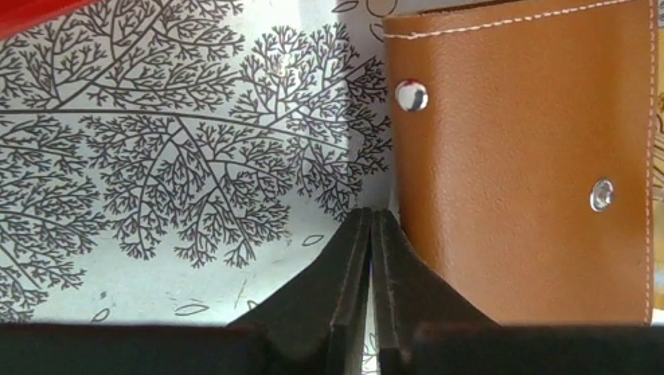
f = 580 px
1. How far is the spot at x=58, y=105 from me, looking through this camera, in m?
0.113 m
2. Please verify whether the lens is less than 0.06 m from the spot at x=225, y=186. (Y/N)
N
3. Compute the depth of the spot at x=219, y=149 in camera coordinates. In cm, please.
12.9 cm
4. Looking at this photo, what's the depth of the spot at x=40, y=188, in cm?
11.7 cm
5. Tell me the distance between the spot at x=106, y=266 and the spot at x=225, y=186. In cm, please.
3.0 cm
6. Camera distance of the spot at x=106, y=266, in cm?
12.9 cm
